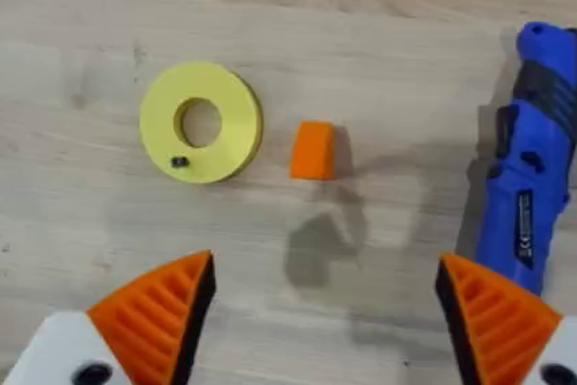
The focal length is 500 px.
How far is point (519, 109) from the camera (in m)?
0.33
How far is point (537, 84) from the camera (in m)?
0.32
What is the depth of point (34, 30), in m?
0.39
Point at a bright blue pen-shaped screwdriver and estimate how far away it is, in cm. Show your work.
Location: (535, 149)
Endpoints: (495, 145), (571, 165)
Size in pixels = sqrt((571 - 495)^2 + (165 - 145)^2) = 79 px
True size ≈ 5.0 cm
Distance from the camera = focal length * true size / size in pixels = 500 * 5.0 / 79 = 31.6 cm
